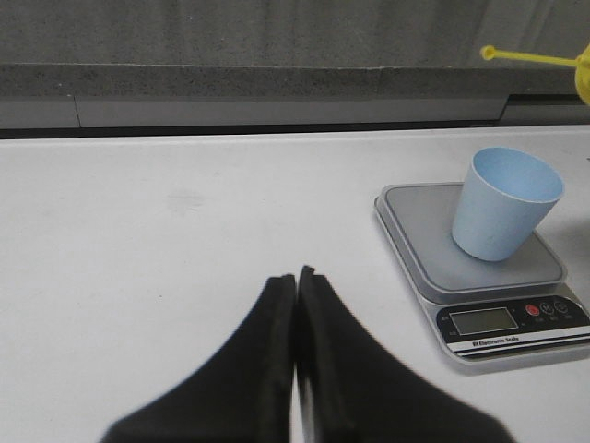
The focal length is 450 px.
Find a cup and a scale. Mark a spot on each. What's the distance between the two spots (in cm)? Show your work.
Cup: at (494, 219), depth ≈ 37.5 cm
Scale: at (507, 314), depth ≈ 39.2 cm
Difference in the image plane ≈ 8.4 cm
Depth difference = 39.2 − 37.5 = 1.7 cm
Straight-line distance = √(difference in the image plane² + depth difference²) = √(8.4² + 1.7²) = 8.6 cm
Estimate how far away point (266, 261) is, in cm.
42.8
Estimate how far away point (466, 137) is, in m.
0.640
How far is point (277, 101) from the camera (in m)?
0.577
